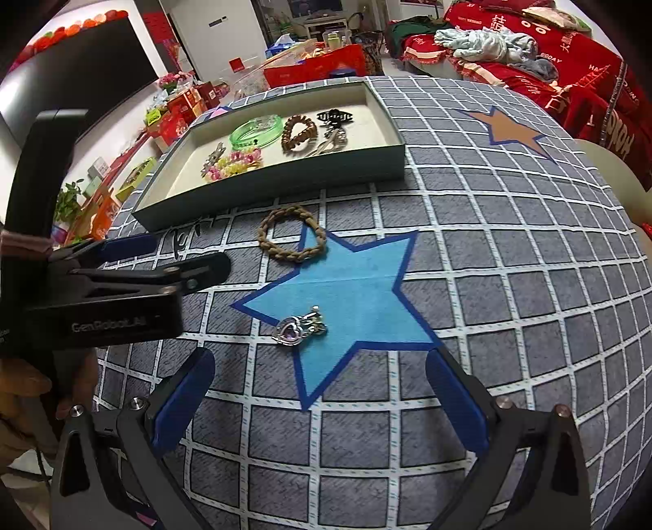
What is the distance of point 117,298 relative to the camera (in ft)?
0.252

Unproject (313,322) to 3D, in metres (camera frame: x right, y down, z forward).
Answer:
(-0.003, 0.026, 0.147)

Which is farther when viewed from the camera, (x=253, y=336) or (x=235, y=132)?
(x=235, y=132)

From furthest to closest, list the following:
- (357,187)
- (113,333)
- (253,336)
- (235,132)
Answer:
1. (235,132)
2. (357,187)
3. (253,336)
4. (113,333)

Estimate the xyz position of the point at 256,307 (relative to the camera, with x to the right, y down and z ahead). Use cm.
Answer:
(-4.3, 1.9, 16.6)

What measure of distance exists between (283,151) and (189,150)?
0.630 ft

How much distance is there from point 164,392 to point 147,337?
2.5 centimetres

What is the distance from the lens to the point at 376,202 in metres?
0.190

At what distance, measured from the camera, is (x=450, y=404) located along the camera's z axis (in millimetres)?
81

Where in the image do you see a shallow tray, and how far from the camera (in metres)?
(285,175), 0.196 metres

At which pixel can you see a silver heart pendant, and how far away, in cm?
(299, 328), 14.6 cm

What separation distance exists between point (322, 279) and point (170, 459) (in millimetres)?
172

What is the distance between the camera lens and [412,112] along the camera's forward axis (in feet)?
0.875

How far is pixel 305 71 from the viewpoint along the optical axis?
0.565 meters

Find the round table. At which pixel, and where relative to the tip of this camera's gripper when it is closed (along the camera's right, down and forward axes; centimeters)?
[529,285], offset (14.5, -3.2, 0.0)

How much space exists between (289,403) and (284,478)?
4.7 cm

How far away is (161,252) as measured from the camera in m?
0.219

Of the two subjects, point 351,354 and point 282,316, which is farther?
point 282,316

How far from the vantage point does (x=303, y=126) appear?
11.08 inches

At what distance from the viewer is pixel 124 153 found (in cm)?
145.0

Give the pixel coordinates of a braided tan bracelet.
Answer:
(291, 239)
